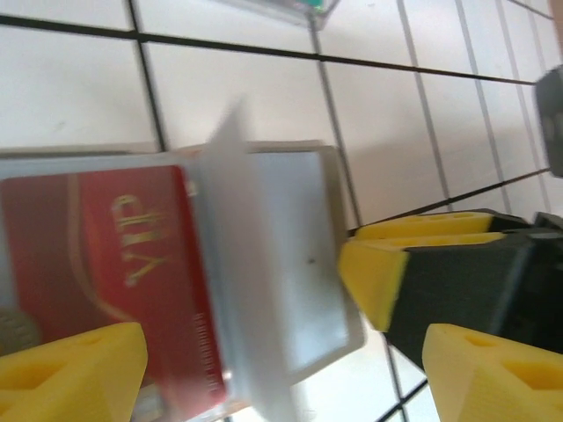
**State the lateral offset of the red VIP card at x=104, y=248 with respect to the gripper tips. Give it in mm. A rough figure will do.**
left 56

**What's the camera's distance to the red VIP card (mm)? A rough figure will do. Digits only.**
108

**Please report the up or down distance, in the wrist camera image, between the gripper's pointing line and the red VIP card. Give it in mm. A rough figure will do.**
up 14

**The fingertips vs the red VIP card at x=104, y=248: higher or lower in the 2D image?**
lower

